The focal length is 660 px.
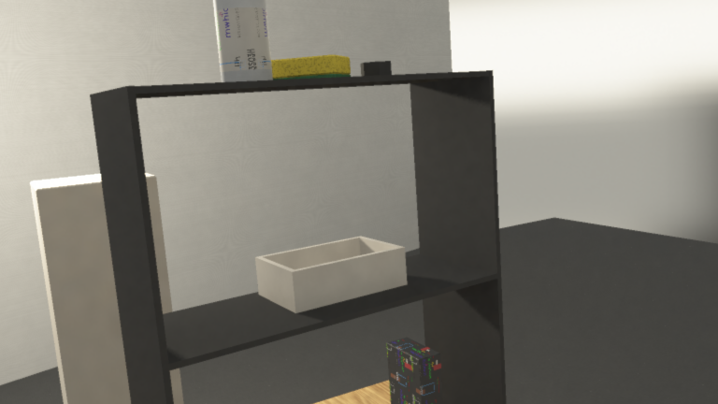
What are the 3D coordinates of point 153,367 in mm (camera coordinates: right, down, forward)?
(-234, 189, 753)

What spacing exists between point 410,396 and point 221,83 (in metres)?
0.570

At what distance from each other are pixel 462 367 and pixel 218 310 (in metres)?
0.426

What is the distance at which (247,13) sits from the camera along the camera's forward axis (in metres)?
0.778

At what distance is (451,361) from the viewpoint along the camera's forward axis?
43.71 inches

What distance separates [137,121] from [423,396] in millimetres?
587

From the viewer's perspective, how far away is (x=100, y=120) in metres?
0.802

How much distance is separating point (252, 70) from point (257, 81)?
45 millimetres

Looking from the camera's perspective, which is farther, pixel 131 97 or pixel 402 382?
pixel 402 382

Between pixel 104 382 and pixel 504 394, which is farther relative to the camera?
pixel 104 382

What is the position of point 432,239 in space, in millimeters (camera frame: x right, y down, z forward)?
(124, 64, 1106)

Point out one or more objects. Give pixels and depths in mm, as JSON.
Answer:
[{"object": "nut", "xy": [376, 68], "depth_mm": 886}, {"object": "sponge", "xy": [311, 67], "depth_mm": 850}, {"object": "bin", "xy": [331, 275], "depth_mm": 890}, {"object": "bottle", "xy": [242, 29], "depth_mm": 779}]

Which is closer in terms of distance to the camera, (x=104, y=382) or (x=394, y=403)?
(x=394, y=403)

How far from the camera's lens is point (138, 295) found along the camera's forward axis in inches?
30.08

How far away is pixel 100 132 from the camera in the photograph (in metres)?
0.812

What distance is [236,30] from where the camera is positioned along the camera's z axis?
77.9 centimetres

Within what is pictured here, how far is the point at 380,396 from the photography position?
1.298 metres

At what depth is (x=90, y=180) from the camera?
1681 millimetres
